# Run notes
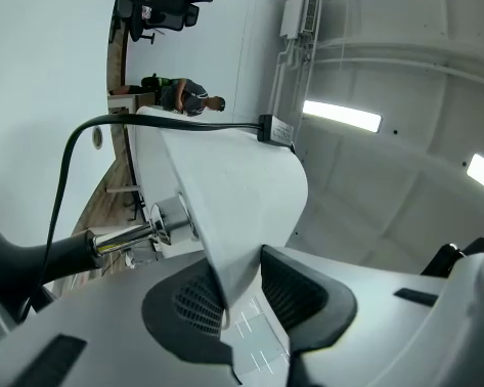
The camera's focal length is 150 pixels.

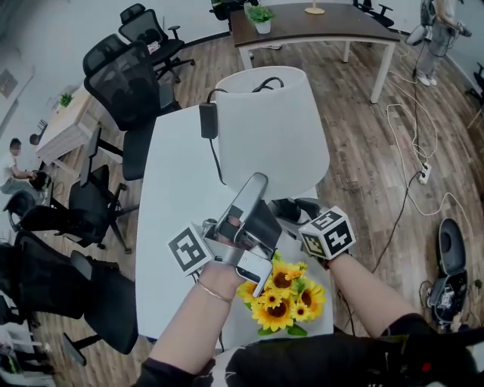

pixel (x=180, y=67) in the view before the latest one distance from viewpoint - 2.10 m.
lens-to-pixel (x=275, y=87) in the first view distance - 2.53 m.
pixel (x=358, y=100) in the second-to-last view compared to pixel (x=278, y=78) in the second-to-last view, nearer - Pixel (x=358, y=100) in the second-to-last view.
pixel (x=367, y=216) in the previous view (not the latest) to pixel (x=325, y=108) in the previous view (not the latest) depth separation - 0.56 m.
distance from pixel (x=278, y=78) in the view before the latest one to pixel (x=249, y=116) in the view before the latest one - 0.99 m.
